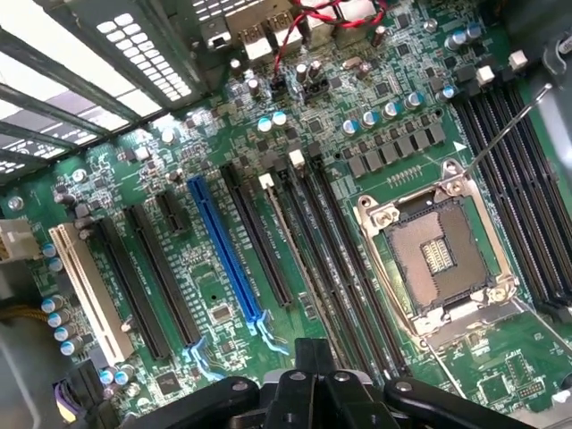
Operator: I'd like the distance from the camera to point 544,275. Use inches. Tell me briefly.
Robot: It's 8.4 in away.
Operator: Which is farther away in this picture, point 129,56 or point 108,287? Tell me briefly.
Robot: It would be point 108,287.
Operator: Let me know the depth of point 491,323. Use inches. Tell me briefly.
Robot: 8.0 in from the camera.
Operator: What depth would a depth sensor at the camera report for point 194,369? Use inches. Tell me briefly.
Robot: Roughly 8.5 in from the viewpoint.
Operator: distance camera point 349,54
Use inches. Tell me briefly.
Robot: Close to 8.3 in.
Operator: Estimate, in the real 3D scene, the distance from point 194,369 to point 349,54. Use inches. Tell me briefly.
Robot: Somewhere around 8.4 in.
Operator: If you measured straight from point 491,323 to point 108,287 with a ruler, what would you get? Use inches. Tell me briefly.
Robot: 9.0 in or so.
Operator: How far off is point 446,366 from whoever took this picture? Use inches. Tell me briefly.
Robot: It's roughly 8.6 in from the lens.
